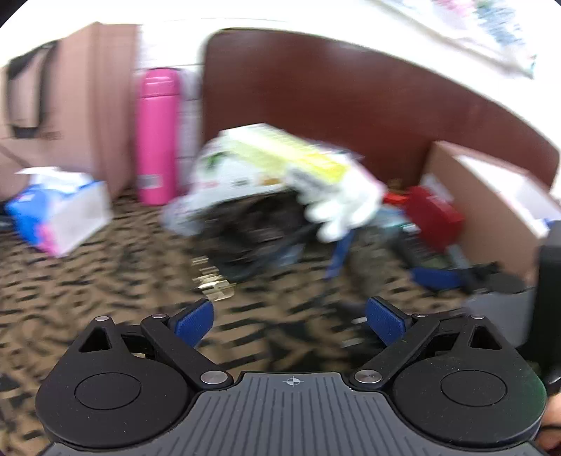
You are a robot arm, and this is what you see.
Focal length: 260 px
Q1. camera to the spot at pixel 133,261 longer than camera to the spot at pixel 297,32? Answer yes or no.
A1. No.

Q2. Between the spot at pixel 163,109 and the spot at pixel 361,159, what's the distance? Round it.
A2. Roughly 0.31 meters.

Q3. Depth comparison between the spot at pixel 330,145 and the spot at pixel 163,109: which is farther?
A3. The spot at pixel 330,145.

